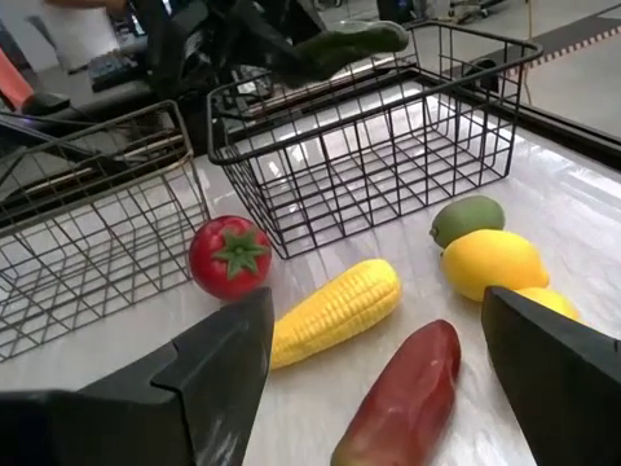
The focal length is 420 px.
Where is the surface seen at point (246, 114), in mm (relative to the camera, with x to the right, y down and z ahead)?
(-106, -198, 716)

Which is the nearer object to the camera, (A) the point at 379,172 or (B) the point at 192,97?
(A) the point at 379,172

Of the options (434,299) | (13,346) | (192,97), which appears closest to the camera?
(434,299)

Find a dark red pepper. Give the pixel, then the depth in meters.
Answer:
(405, 387), 0.226 meters

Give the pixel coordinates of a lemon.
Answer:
[493,263]

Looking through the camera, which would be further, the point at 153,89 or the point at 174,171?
the point at 153,89

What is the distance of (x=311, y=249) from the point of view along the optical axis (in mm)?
410

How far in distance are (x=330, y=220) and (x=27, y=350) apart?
311 mm

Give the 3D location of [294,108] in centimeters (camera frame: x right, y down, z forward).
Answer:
(-2.6, -20.7, 70.7)

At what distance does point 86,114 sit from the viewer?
850 mm

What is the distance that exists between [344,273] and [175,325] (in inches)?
6.57

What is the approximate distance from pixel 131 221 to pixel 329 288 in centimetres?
36.8

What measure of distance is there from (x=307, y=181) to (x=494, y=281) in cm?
29.9

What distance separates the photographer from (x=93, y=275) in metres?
0.485

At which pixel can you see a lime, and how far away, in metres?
(466, 216), 0.323 metres

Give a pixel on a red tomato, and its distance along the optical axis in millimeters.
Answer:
(230, 254), 345 millimeters

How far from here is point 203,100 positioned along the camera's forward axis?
2.121 feet

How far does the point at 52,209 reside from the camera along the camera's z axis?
664 mm

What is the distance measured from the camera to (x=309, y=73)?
0.356m

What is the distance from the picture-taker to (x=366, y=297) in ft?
0.948

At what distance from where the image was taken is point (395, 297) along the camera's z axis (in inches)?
11.56
